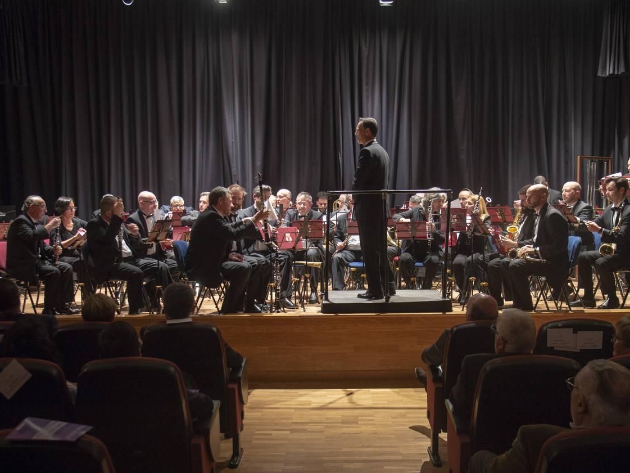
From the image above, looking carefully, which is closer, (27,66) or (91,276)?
(91,276)

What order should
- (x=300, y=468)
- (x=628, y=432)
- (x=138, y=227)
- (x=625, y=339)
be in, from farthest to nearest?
(x=138, y=227), (x=300, y=468), (x=625, y=339), (x=628, y=432)

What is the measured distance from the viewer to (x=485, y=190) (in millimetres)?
10451

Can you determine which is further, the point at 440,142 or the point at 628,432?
the point at 440,142

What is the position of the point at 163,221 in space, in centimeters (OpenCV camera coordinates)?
(-150, -15, 616)

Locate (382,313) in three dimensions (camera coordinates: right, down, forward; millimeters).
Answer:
(576, 657, 5253)

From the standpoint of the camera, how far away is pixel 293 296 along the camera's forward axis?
7465 millimetres

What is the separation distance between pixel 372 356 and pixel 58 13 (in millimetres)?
8498

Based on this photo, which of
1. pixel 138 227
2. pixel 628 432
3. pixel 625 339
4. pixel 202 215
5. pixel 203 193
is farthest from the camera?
pixel 203 193

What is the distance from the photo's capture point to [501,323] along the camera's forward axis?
2780mm

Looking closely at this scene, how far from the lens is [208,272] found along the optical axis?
5.82 metres

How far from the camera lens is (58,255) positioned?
22.0 ft

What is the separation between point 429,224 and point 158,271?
3.17 metres

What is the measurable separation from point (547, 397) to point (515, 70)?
9.00m

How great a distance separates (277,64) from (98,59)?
300 cm

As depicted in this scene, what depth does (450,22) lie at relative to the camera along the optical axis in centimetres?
1035

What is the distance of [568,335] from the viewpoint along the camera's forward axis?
3109 millimetres

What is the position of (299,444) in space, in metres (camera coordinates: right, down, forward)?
(-0.10, 1.29, 3.84)

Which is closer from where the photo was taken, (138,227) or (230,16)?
(138,227)

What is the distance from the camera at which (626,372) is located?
72.3 inches

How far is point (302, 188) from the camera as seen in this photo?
415 inches

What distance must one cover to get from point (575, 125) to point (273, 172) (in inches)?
204

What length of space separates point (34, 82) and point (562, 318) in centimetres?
917
